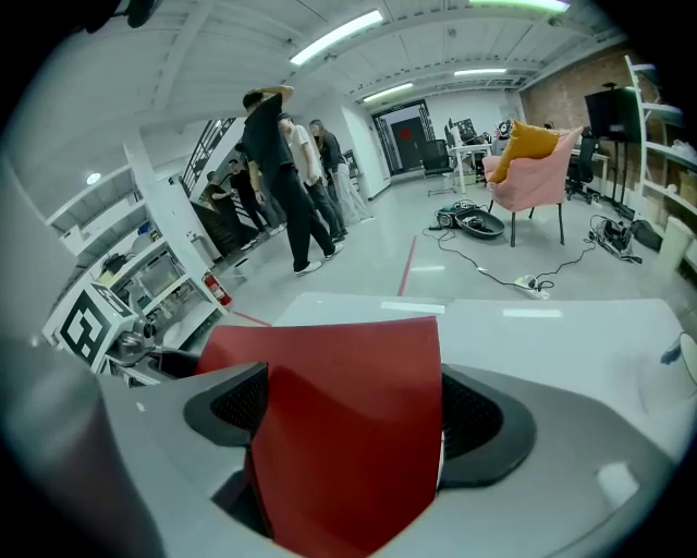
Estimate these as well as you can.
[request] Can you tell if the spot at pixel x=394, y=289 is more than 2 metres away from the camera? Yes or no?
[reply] no
